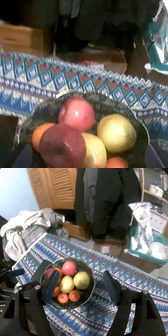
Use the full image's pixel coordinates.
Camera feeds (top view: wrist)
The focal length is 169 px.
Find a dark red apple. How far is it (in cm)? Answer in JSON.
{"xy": [62, 148], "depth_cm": 21.3}
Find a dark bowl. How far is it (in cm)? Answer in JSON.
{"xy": [139, 133], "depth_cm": 30.9}
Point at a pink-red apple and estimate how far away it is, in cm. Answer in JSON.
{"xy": [76, 114], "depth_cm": 29.6}
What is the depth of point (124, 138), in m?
0.289
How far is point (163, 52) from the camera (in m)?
0.613
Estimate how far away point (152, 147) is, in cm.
10.3
